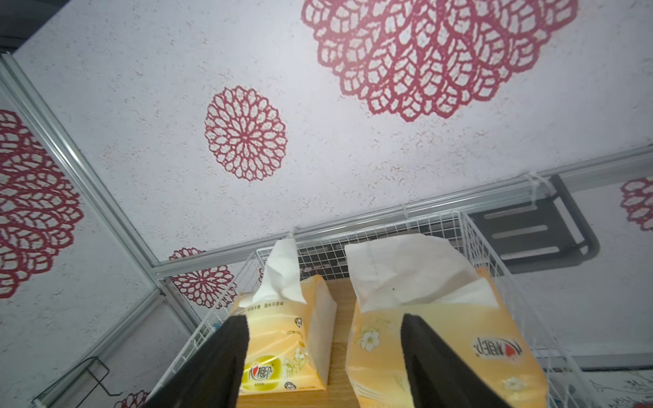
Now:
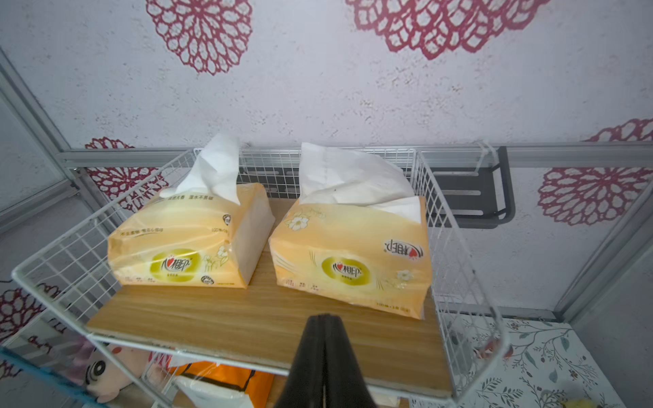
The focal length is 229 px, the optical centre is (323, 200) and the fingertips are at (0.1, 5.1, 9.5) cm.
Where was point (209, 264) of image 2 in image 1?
[289, 369]
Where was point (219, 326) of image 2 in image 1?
out of view
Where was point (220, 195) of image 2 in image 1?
[289, 297]
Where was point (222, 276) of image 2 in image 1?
[303, 380]
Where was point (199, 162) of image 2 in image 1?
[267, 270]
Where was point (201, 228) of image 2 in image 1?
[277, 333]
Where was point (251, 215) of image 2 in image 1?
[316, 309]
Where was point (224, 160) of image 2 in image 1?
[286, 264]
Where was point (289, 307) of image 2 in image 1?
out of view
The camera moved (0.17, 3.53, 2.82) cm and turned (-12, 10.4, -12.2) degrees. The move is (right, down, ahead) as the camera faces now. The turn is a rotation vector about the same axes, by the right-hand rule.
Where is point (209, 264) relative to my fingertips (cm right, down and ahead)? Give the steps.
In image 1: (289, 369)
Lens distortion: small, but non-square pixels can throw off triangulation
Depth ≈ 20.2 cm
Right of the camera ≈ -10.1 cm
Down from the camera ≈ 5.3 cm
From the fingertips = (right, down, depth) − fingertips = (-10.1, 5.3, 20.2) − (0.1, 5.1, 9.5) = (-10.2, 0.2, 10.7) cm
Would the fingertips close on that exact spot? no
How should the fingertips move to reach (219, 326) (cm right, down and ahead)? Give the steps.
In image 1: out of view, so can't triangulate
Depth ≈ 18.7 cm
Right of the camera ≈ -8.5 cm
Down from the camera ≈ 9.7 cm
From the fingertips = (right, down, depth) − fingertips = (-8.5, 9.7, 18.7) − (0.1, 5.1, 9.5) = (-8.6, 4.6, 9.2) cm
Would the fingertips close on that exact spot? no
